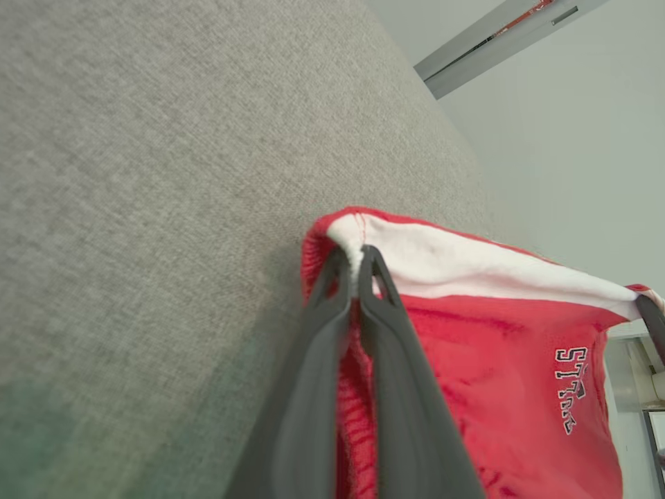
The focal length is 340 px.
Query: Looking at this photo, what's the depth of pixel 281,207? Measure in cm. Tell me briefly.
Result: Seen from the camera, pixel 281,207 lies at a depth of 12.1 cm.
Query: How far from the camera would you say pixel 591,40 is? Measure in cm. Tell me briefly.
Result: Along the camera's viewing axis, pixel 591,40 is 45.4 cm out.
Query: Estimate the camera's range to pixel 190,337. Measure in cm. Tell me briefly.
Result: Pixel 190,337 lies at roughly 9.1 cm from the camera.
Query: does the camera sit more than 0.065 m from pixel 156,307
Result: yes
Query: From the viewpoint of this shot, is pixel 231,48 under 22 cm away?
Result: yes
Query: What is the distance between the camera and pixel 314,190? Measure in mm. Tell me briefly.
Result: The camera is separated from pixel 314,190 by 135 mm.
